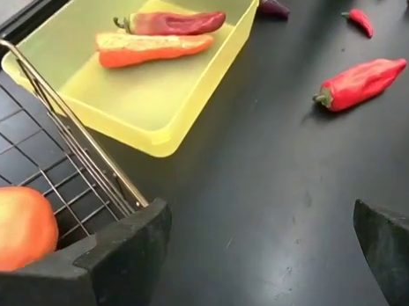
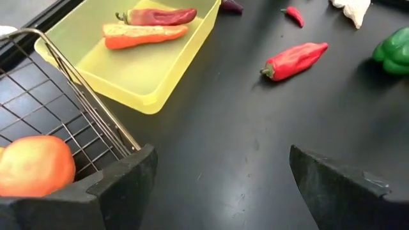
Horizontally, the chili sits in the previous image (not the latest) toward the right.
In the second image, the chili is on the right.
